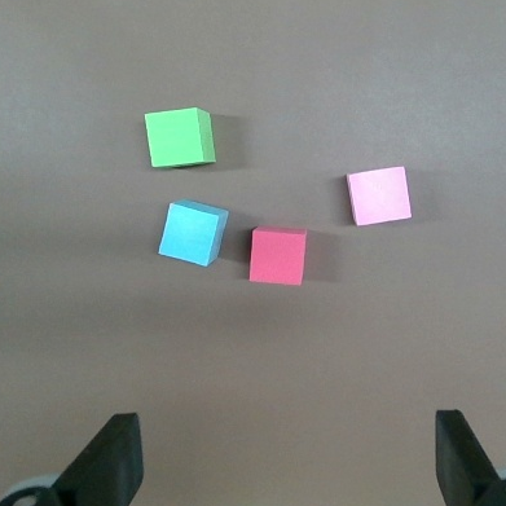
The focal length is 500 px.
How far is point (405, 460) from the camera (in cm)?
66.7
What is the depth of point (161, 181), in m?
0.62
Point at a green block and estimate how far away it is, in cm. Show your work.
Location: (180, 136)
Edges: (176, 111), (183, 165)
Size in pixels = √((183 - 176)² + (165 - 111)²) = 54 px
True size ≈ 6.0 cm
Distance from the camera = focal length × true size / size in pixels = 500 × 6.0 / 54 = 55.6 cm
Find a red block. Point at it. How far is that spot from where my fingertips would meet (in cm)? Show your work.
Where the fingertips would meet: at (289, 418), depth ≈ 16.4 cm
Red block: at (277, 247), depth ≈ 57.4 cm
Forward = object depth - fingertip depth = 57.4 - 16.4 = 41.0 cm
Right of the fingertips ≈ -4.1 cm
Down from the fingertips ≈ -4.7 cm
Straight-line distance = √(forward² + right² + down²) = √(41.0² + (-4.1)² + (-4.7)²) = 41.5 cm
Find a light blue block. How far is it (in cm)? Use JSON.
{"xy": [194, 228], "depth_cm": 57.3}
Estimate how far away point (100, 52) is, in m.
0.60
